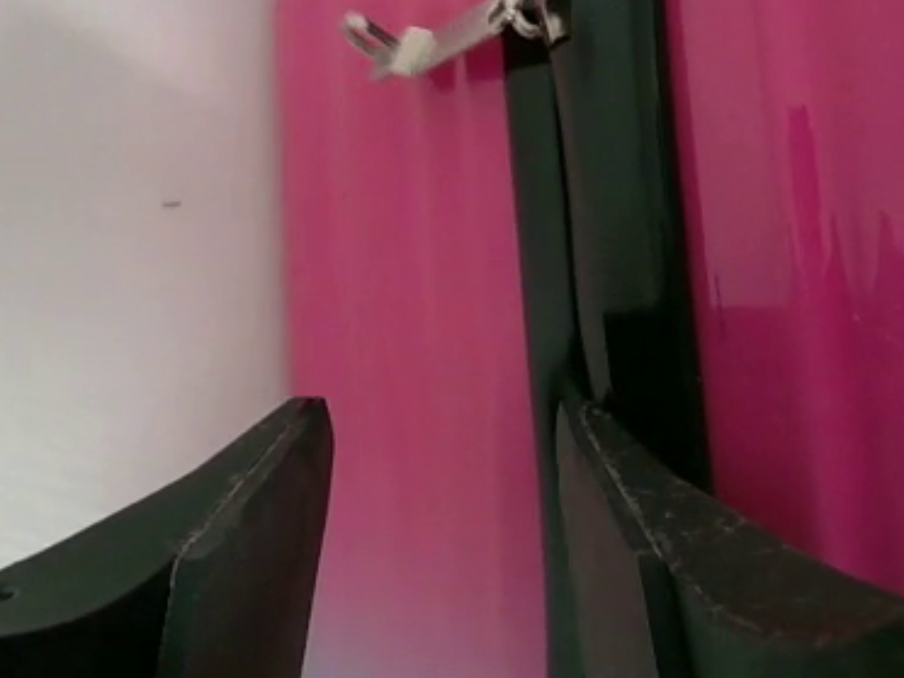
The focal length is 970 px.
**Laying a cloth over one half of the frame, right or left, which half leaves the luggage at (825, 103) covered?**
right

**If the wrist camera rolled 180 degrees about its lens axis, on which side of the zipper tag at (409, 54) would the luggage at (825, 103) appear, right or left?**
left

